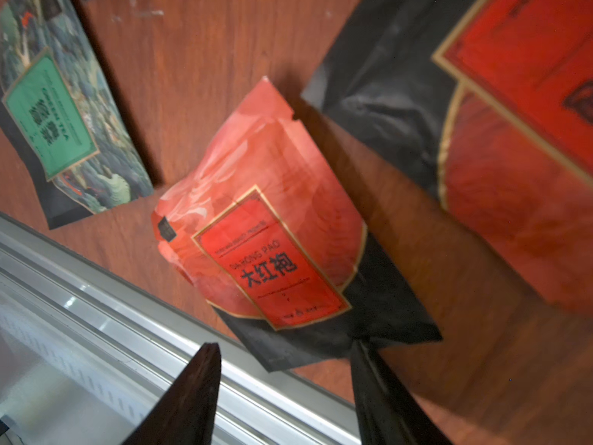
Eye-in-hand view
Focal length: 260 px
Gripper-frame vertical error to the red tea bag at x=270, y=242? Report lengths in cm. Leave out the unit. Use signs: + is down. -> -4
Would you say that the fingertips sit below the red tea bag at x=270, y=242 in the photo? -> yes
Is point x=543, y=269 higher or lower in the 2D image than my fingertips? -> higher
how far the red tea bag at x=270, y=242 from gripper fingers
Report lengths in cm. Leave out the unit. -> 4
